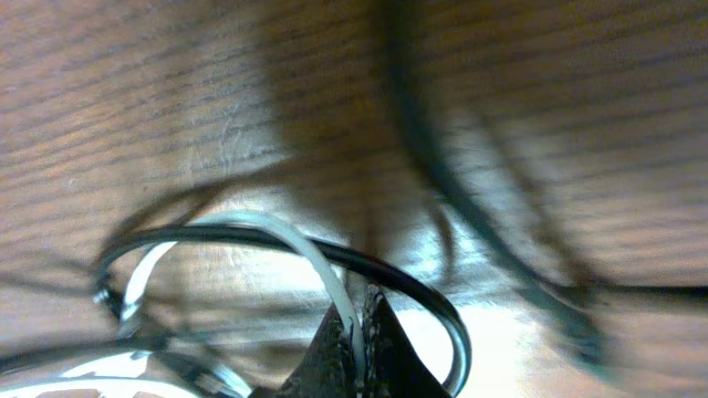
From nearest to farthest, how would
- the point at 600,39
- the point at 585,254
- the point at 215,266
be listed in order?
the point at 600,39 → the point at 585,254 → the point at 215,266

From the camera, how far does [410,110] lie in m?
0.07

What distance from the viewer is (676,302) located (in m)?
0.09

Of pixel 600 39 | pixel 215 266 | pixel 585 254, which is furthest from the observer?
pixel 215 266

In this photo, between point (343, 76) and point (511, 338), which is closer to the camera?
point (343, 76)

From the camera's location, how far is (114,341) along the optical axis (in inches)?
5.52

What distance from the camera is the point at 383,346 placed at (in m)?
0.07

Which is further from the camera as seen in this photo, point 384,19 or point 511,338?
point 511,338

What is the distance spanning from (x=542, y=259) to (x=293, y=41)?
0.07 m

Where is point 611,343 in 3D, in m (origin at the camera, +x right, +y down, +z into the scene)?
(0.072, 0.040, 0.098)

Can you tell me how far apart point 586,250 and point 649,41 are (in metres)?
0.04

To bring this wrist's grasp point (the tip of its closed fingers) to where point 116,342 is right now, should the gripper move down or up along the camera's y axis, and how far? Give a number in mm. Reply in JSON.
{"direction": "down", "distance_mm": 22}

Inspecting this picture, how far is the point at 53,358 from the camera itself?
147mm

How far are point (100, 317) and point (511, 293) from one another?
138mm

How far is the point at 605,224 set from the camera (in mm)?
79

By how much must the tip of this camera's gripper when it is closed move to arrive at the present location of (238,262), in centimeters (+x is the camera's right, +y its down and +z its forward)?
(-3.4, -1.5, 1.4)

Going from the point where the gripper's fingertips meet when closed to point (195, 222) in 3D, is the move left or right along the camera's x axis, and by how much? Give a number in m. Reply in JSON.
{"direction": "left", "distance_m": 0.041}

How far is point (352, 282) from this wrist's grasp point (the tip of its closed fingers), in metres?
0.01

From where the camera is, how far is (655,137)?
0.07 metres

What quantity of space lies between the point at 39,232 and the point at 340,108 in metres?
0.10

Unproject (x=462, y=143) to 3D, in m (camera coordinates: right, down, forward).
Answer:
(0.023, -0.011, 0.074)

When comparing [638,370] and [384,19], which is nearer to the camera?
[384,19]

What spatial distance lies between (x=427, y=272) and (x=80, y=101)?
91 mm

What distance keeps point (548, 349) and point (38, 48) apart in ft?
0.48

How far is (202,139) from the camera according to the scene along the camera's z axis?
8.0cm

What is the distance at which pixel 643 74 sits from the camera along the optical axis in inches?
2.48

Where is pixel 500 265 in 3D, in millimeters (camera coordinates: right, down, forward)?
(37, 17, 89)
